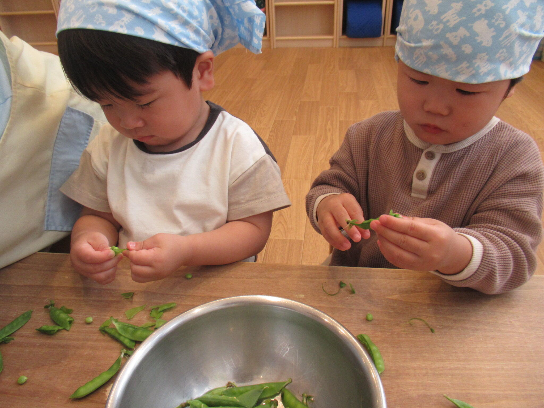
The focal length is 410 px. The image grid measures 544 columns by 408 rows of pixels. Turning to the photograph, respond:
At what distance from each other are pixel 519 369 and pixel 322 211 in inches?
18.5

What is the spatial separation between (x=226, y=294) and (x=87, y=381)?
0.82 feet

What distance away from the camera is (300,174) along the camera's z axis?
2.51m

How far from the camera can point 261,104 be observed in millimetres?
3430

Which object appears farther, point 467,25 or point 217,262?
point 217,262

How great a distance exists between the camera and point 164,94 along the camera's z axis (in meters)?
0.80

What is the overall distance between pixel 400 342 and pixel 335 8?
15.5 ft

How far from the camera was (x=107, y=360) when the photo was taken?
631mm

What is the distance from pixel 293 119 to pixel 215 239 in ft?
7.97

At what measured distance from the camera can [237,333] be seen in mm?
655

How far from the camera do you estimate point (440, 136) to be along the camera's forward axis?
79 cm

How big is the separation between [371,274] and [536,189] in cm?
36

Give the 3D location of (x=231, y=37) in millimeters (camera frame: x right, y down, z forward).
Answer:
(-94, -388, 952)

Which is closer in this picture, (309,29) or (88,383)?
(88,383)

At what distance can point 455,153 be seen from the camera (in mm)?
864

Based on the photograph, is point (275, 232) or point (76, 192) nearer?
point (76, 192)

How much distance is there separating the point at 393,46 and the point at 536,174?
14.7 feet

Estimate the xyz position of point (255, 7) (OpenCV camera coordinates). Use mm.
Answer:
(-36, -423, 880)

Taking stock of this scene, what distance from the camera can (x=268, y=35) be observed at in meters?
4.97

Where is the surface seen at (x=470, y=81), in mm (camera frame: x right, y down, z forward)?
(325, -200, 669)

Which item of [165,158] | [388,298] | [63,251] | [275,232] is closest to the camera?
[388,298]

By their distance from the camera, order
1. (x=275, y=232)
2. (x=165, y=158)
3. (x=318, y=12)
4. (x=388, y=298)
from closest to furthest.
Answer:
1. (x=388, y=298)
2. (x=165, y=158)
3. (x=275, y=232)
4. (x=318, y=12)

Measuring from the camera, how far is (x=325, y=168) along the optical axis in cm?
251
